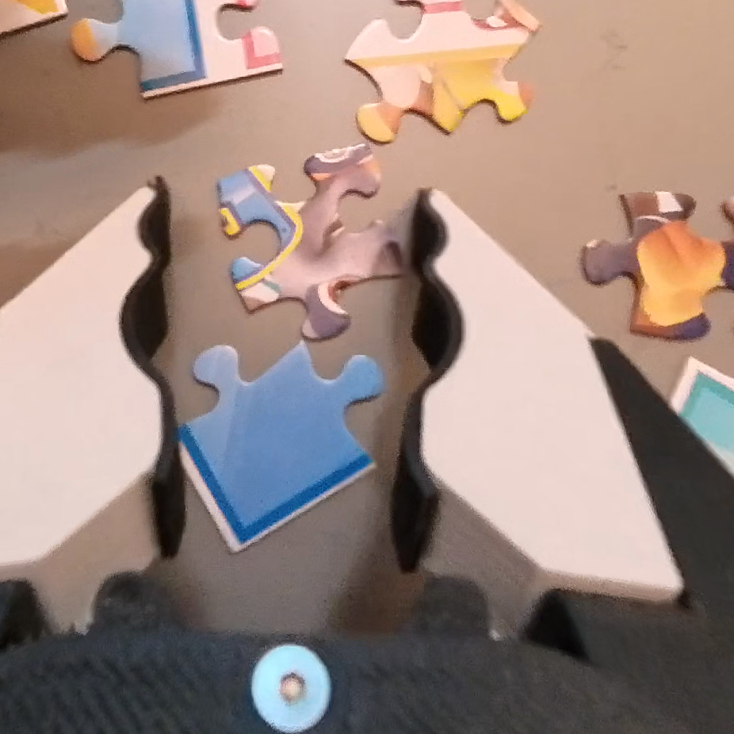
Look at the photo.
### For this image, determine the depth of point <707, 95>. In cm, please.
16.0 centimetres

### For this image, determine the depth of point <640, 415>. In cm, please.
8.5 centimetres

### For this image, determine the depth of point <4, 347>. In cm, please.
8.3 centimetres

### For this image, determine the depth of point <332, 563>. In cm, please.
15.7 centimetres

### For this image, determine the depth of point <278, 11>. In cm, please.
14.5 centimetres

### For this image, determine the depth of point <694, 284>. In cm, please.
16.3 centimetres

